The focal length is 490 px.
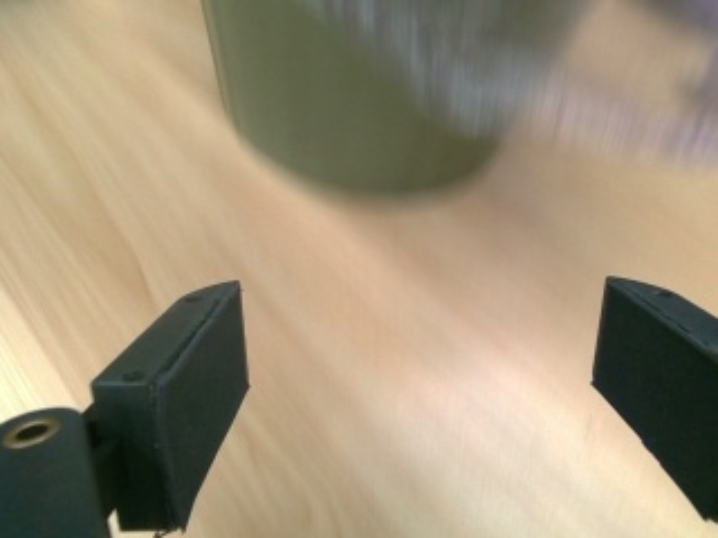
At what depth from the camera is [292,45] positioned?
0.617ft

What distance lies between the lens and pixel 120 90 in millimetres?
261

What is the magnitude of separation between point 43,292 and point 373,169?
0.146 metres

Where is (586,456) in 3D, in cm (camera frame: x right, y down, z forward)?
(8.9, 7.3, 18.5)

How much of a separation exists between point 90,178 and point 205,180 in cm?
5.0

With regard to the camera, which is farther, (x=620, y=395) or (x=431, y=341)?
(x=431, y=341)

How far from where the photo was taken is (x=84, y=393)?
0.570 feet

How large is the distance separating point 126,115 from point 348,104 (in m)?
0.126

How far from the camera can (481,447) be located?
182mm

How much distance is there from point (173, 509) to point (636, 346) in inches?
3.11

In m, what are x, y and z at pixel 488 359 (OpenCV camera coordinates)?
(0.055, 0.038, 0.203)

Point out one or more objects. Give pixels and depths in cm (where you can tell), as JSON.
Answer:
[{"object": "bin", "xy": [353, 101], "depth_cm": 20.0}, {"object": "bag", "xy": [692, 101]}]

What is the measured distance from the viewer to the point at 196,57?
286 millimetres

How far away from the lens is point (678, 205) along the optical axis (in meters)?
0.279

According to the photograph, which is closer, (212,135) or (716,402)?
(716,402)

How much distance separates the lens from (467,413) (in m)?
0.189

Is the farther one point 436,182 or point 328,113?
point 436,182

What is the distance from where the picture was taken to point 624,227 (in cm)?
26.2
